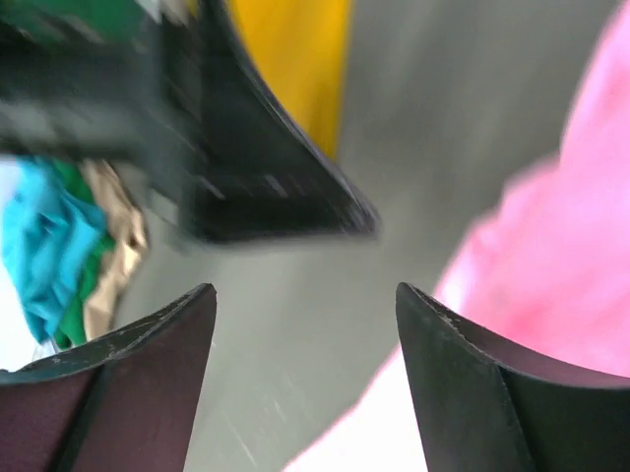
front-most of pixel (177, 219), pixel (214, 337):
pixel (177, 219)
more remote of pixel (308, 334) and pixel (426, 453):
pixel (308, 334)
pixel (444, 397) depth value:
9.5 centimetres
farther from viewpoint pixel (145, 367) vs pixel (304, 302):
pixel (304, 302)
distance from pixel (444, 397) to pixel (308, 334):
18.7 centimetres
